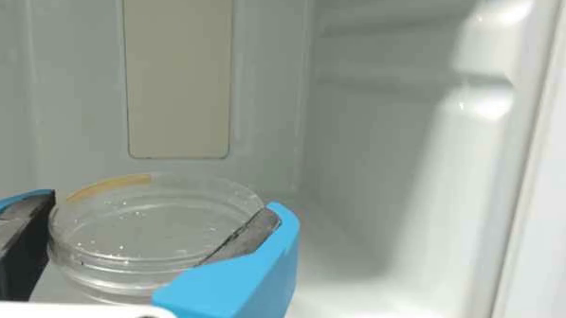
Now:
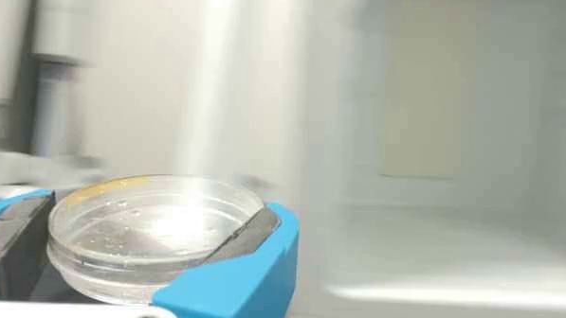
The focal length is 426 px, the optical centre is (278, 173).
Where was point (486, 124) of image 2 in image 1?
[254, 97]
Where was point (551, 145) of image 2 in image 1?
[321, 123]
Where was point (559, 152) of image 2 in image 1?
[327, 133]
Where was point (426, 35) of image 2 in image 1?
out of view
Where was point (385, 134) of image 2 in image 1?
[128, 110]
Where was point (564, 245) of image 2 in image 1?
[320, 251]
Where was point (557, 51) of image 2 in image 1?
[329, 9]
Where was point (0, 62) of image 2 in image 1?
out of view
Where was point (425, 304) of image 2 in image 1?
out of view
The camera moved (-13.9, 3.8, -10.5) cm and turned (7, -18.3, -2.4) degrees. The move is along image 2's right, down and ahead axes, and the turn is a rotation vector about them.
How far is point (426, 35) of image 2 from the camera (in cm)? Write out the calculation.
In image 1: out of view, so can't triangulate
Depth ≈ 52.0 cm
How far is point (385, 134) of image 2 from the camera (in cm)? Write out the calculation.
In image 1: (128, 110)
Lens distortion: small
With the camera's turn undone = (128, 110) rotated by (-7, 18.3, 2.4) degrees = (272, 162)
Shift in x = 272 - 385 = -113 px
Pixels from centre = 272 - 278 = -6 px
Depth = (focal length × move right - pixels from centre × move ahead) / shift = (426 × (-13.9) - (-6) × (-10.5)) / (-113) = (-5921.4 - 63) / (-113) = -5984.4 / (-113) = 53.0 cm
